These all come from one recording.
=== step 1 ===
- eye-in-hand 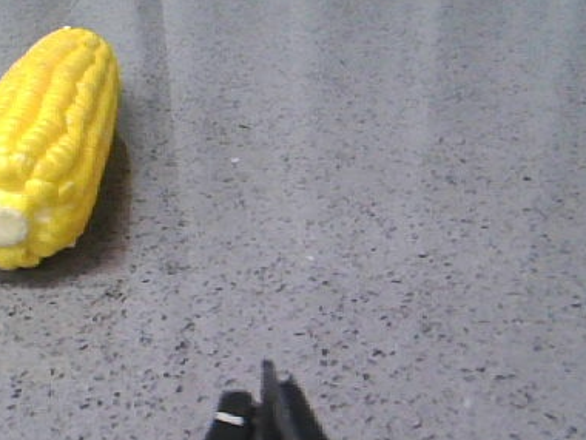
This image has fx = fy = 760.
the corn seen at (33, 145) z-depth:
23 cm
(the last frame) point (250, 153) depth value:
33 cm
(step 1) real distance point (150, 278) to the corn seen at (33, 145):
6 cm
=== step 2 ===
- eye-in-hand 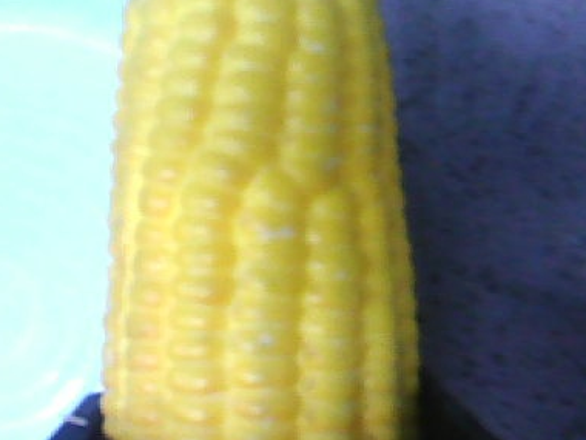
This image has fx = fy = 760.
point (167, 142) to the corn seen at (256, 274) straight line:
2 cm
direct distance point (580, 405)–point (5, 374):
14 cm
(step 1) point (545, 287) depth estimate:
25 cm
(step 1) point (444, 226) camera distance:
28 cm
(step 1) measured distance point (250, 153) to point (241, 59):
12 cm
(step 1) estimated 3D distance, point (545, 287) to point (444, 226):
4 cm
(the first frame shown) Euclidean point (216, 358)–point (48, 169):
8 cm
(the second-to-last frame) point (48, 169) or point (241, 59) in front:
point (48, 169)
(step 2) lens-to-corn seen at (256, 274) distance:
10 cm
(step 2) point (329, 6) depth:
11 cm
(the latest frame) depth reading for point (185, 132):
10 cm
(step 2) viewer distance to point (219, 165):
10 cm
